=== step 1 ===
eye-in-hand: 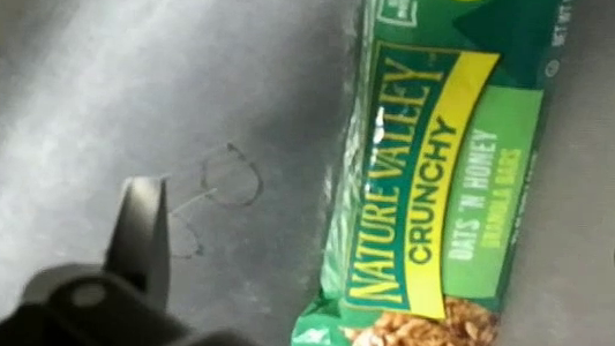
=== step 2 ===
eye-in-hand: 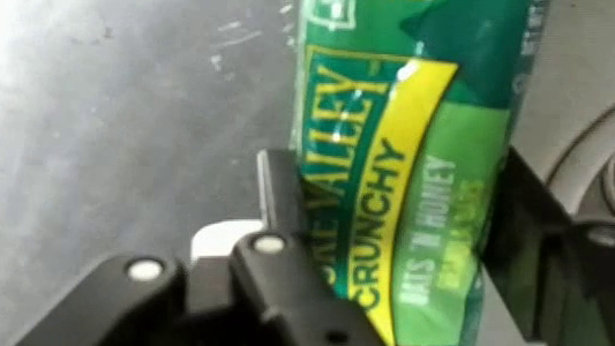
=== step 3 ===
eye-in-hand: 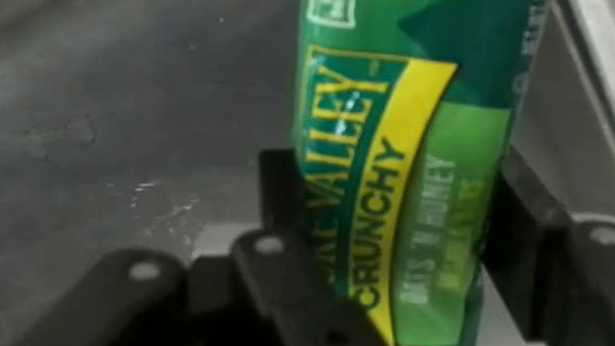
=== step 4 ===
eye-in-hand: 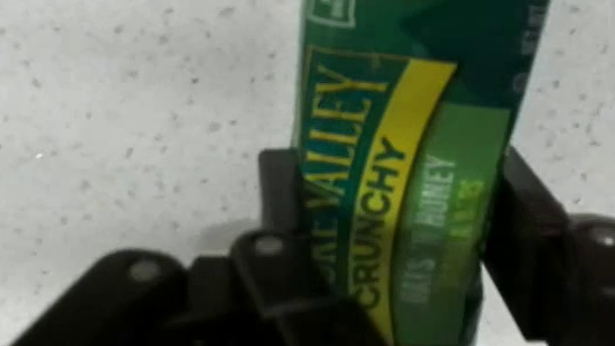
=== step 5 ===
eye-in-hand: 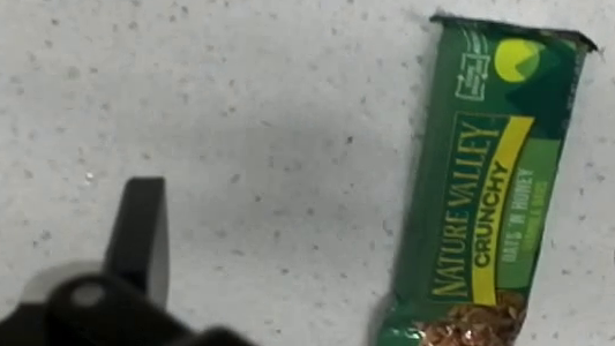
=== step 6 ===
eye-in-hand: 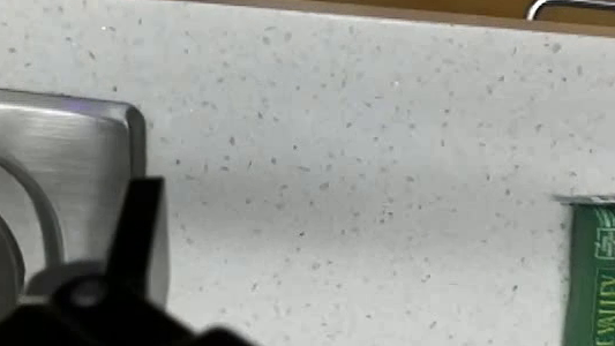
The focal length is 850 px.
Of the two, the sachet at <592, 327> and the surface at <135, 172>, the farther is the sachet at <592, 327>.
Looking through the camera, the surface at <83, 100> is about 340 millimeters away.
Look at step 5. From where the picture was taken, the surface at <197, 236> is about 293 millimeters away.
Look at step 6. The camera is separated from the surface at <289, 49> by 350 millimeters.
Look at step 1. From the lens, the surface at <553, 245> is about 216 millimeters away.
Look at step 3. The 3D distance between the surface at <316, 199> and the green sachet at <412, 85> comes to 28 millimeters.
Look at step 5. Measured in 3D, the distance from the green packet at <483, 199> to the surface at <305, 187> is 63 millimeters.
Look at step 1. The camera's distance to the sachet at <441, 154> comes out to 181 millimeters.
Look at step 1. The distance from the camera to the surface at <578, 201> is 210 millimeters.
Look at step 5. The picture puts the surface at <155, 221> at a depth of 140 millimeters.
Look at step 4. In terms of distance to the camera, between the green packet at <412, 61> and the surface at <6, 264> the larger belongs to the surface at <6, 264>.
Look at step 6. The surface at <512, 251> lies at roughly 398 millimeters from the camera.
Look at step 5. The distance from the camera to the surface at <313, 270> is 309 millimeters.
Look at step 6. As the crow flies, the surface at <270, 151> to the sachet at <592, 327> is 177 millimeters.
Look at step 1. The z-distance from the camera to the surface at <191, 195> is 211 millimeters.
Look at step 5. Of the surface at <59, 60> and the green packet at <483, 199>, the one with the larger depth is the green packet at <483, 199>.
